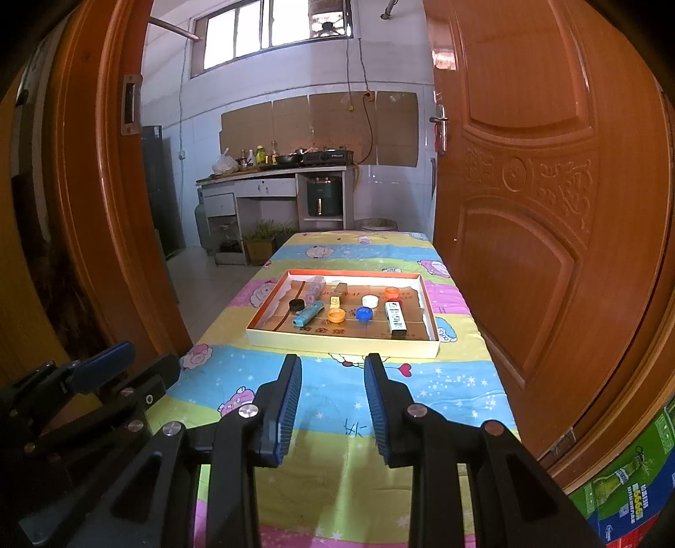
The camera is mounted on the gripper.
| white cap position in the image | [370, 300] |
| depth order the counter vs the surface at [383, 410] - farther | the counter |
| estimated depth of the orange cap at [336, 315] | 18.2 inches |
